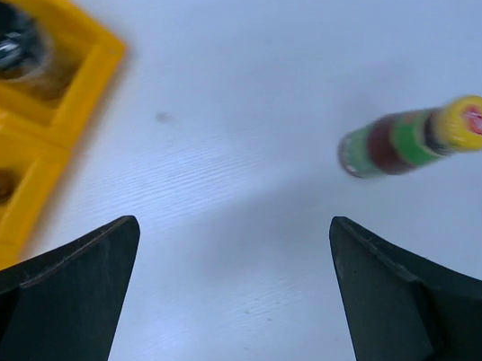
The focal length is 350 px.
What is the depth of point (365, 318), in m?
0.11
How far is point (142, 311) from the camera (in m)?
0.37
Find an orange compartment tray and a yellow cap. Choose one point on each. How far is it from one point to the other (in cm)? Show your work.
Orange compartment tray: pixel (13, 131), depth ≈ 30.3 cm
Yellow cap: pixel (468, 122), depth ≈ 20.0 cm
Difference across the image ≈ 33.0 cm
Depth difference = 30.3 - 20.0 = 10.3 cm
Total distance = √(difference across the image² + depth difference²) = √(33.0² + 10.3²) = 34.6 cm
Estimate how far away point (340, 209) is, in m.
0.39
